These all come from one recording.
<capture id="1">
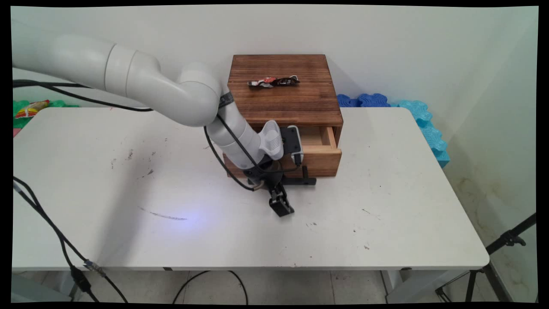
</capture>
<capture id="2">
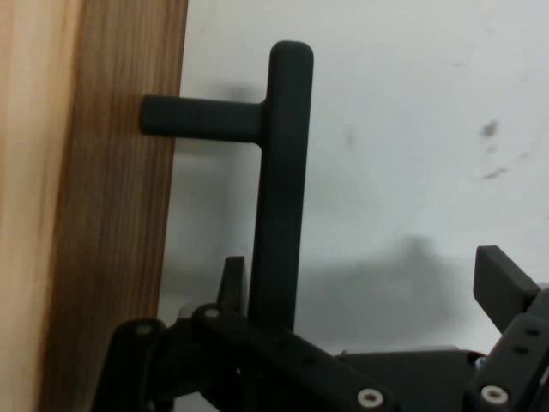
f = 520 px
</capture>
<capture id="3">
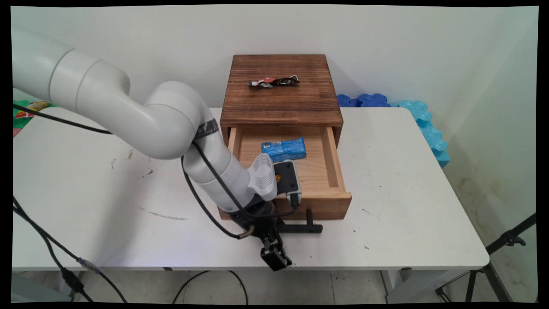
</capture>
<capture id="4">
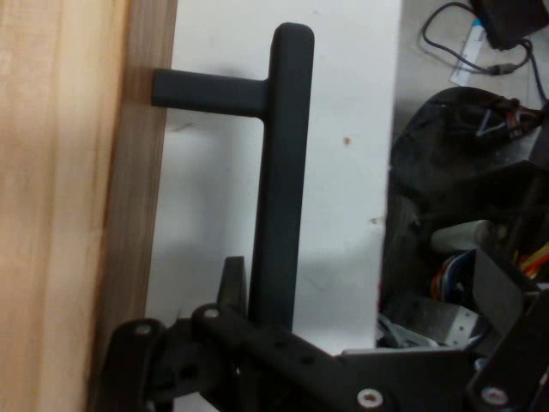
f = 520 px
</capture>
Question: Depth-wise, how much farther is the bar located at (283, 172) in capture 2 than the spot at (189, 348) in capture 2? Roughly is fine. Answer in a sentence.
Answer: The depth of the bar located at (283, 172) in capture 2 minus the depth of the spot at (189, 348) in capture 2 comes out to 28 millimetres.

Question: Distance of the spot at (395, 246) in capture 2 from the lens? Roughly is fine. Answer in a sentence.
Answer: From the lens, the spot at (395, 246) in capture 2 is about 220 millimetres away.

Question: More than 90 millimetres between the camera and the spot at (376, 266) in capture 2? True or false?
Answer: true

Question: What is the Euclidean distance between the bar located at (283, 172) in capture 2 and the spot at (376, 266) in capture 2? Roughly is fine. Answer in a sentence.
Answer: The Euclidean distance from the bar located at (283, 172) in capture 2 to the spot at (376, 266) in capture 2 measures 83 millimetres.

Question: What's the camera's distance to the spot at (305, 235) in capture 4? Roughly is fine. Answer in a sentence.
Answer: In camera coordinates, the spot at (305, 235) in capture 4 has a depth of 242 millimetres.

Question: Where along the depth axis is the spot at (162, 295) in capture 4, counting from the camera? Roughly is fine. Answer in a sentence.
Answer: The spot at (162, 295) in capture 4 appears at a camera distance of 232 millimetres.

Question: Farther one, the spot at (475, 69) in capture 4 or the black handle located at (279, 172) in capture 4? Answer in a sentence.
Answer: Comparing the spot at (475, 69) in capture 4 with the black handle located at (279, 172) in capture 4, the object at greater depth is the spot at (475, 69) in capture 4.

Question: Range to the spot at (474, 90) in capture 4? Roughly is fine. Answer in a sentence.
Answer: Along the camera's viewing axis, the spot at (474, 90) in capture 4 is 703 millimetres out.

